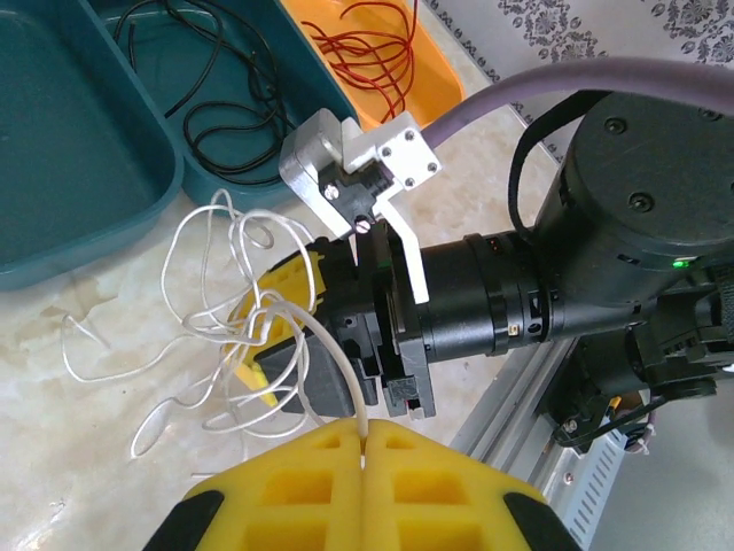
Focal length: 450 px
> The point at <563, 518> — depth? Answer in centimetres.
Roughly 42.3 centimetres from the viewpoint.
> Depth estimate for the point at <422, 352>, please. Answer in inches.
6.9 inches, roughly.
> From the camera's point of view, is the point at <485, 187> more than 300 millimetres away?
Yes.
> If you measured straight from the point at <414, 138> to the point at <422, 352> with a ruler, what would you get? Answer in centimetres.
My estimate is 8.0 centimetres.
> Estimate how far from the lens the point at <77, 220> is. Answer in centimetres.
Depth: 31.9 centimetres.
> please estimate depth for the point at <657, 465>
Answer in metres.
0.520 metres.
